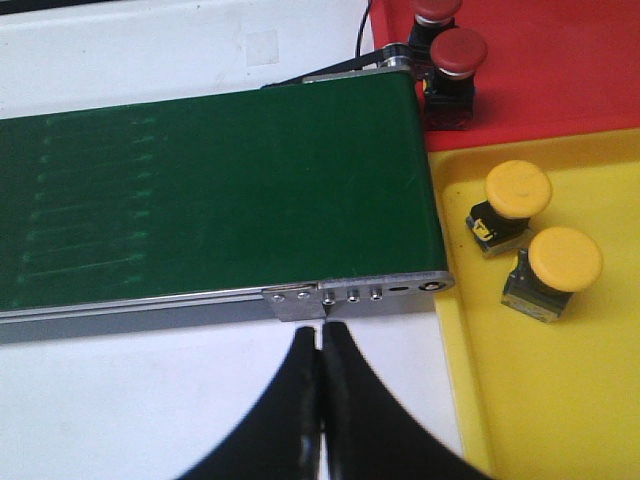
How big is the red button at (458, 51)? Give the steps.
Real size ≈ 3.7 cm
Endpoints: (431, 51), (487, 51)
Apparent size = 487 - 431 = 56 px
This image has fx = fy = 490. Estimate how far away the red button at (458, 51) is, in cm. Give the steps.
Distance = focal length · real size / apparent size = 490 · 3.7 / 56 = 32.4 cm
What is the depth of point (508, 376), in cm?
32.0
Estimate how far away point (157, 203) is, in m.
0.322
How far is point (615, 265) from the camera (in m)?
0.341
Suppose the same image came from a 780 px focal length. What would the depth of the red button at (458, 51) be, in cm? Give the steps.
Distance = focal length · real size / apparent size = 780 · 3.7 / 56 = 51.5 cm
